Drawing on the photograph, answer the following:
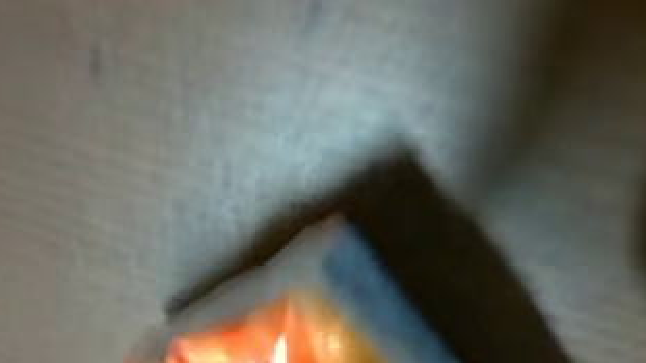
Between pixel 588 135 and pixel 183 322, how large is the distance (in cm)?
7.2

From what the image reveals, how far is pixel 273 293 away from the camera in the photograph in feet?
0.34

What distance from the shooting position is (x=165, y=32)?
0.12 metres

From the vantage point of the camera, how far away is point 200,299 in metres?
0.14

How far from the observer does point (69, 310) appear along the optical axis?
0.15 m

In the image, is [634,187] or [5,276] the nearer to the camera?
[634,187]

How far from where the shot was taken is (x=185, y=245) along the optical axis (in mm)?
131

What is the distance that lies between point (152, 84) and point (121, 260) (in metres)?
0.04

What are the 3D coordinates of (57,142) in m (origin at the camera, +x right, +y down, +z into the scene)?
(-0.046, -0.007, 0.131)

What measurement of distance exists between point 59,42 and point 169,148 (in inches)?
0.93

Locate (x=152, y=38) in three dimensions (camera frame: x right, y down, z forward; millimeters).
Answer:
(-26, -22, 116)

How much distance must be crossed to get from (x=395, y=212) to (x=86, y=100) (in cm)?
5.6

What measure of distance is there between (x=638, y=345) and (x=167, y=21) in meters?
0.10

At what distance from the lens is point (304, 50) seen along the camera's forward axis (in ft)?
0.36

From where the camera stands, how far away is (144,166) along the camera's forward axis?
127mm

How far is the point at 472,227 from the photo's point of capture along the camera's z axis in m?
0.11

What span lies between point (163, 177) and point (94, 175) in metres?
0.01

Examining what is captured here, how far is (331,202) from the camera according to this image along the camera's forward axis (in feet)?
0.39

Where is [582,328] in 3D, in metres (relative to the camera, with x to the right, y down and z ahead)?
(0.046, 0.026, 0.112)

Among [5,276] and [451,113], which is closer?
[451,113]
